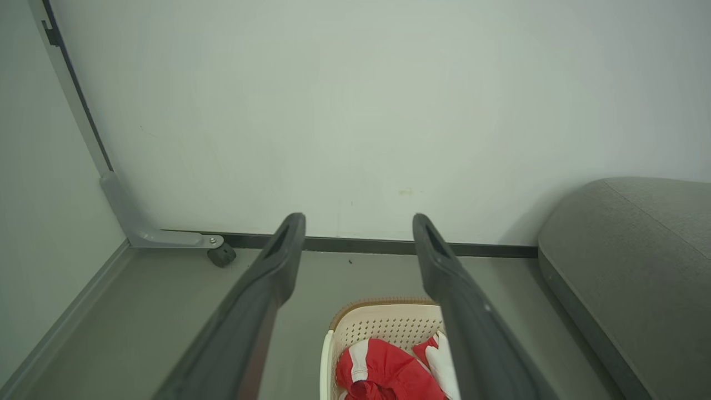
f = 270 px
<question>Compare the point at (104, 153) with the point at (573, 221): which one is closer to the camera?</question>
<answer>point at (104, 153)</answer>
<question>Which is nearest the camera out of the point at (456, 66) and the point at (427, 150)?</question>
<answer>point at (456, 66)</answer>
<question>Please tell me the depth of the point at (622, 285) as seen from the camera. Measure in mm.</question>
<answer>483</answer>
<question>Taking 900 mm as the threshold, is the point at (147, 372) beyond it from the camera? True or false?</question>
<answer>False.</answer>
